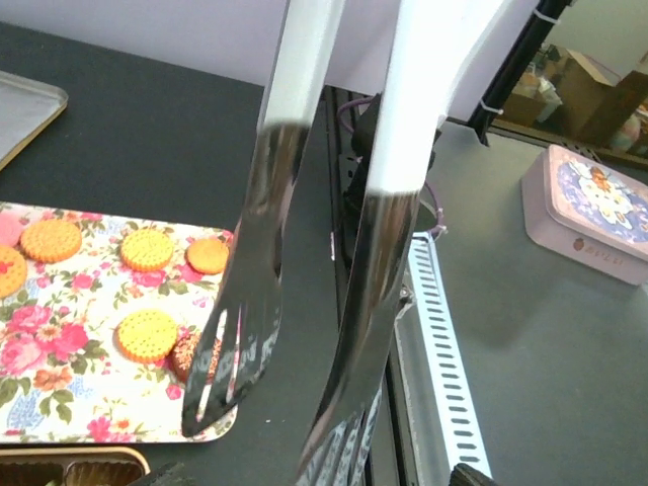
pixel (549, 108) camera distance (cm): 296
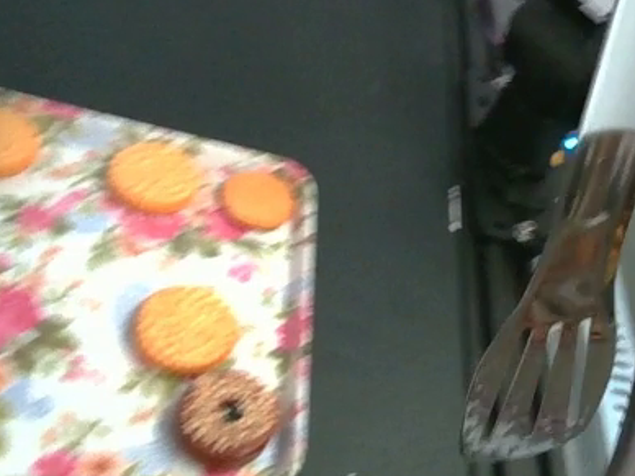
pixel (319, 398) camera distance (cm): 37
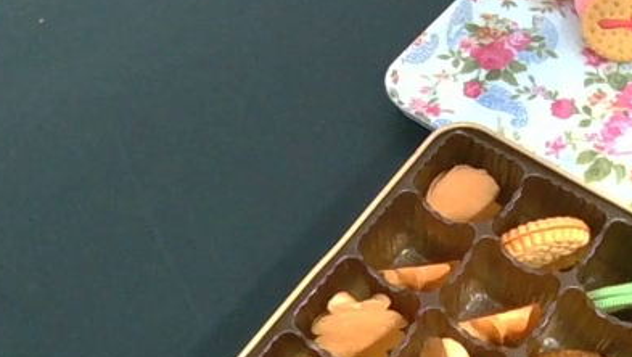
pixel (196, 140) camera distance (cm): 41
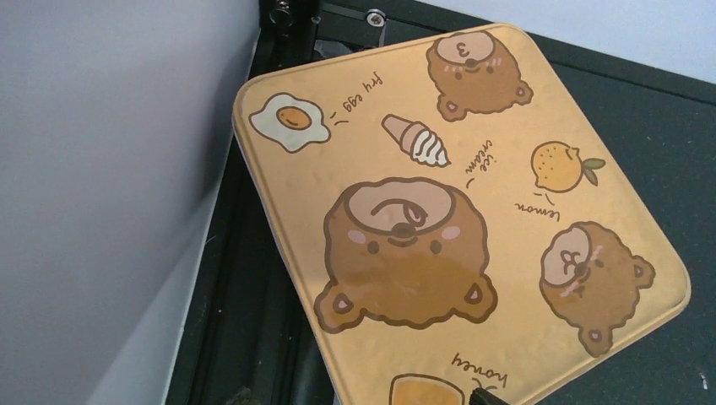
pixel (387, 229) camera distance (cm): 17
